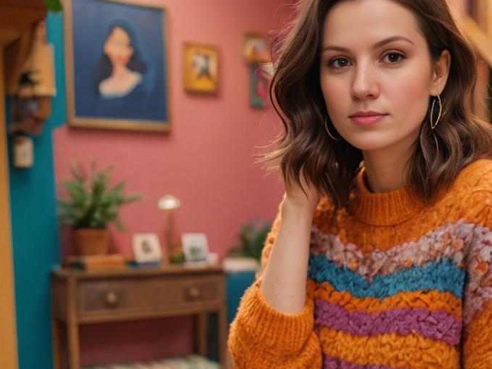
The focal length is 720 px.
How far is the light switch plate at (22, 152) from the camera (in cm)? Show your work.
Opposite edges: (22, 135), (23, 169)
Actual size: about 13.2 cm
Apparent size = sqrt((23 - 22)^2 + (169 - 135)^2) = 34 px
Distance from the camera = focal length * actual size / apparent size = 720 * 13.2 / 34 = 279.5 cm
